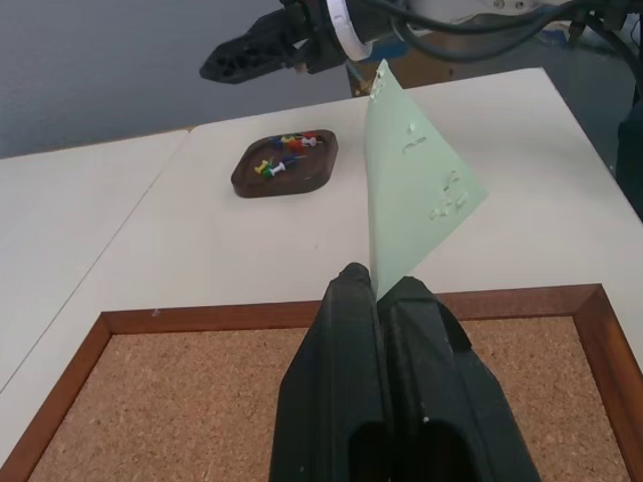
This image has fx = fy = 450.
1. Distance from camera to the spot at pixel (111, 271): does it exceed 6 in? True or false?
true
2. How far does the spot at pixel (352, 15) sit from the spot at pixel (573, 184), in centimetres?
approx. 18.7 cm
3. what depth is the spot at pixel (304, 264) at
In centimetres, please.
approx. 30.7 cm
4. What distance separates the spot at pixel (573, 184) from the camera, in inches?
approx. 12.0 in
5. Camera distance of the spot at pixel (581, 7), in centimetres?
approx. 23.1 cm
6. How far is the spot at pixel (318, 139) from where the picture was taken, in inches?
approx. 16.5 in
